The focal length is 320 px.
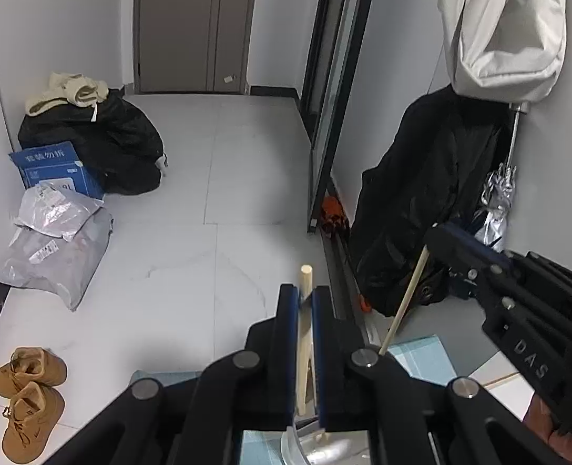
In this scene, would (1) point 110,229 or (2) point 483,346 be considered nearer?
(2) point 483,346

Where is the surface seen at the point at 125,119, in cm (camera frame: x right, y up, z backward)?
(-59.7, 40.7, -104.1)

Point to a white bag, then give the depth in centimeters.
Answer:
(497, 16), 28.4 centimeters

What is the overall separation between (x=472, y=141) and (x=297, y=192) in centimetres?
106.0

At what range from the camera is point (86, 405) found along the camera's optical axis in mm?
645

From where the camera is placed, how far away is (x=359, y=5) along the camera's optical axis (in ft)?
2.214

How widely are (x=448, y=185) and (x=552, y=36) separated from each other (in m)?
0.274

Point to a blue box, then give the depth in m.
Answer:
[50, 168], 0.922 m

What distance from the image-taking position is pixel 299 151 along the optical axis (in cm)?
171.3

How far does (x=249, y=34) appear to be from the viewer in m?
1.971

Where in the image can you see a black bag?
(108, 137)

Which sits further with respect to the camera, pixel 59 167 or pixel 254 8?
pixel 254 8

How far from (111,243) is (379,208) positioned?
938 millimetres

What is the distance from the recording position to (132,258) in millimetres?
1035

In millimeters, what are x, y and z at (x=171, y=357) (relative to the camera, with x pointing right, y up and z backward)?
(-317, -346, -809)

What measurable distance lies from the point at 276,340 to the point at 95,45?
81.19 inches

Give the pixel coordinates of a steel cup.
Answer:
[328, 464]

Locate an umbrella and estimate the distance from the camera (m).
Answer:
(502, 190), 0.407 m

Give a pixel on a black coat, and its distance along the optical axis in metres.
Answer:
(424, 200), 0.451 metres

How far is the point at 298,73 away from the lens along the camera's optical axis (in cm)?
221.5

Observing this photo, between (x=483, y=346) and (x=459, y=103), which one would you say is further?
(x=483, y=346)

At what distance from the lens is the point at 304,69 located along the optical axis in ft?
6.907

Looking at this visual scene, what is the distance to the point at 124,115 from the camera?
1.035 meters
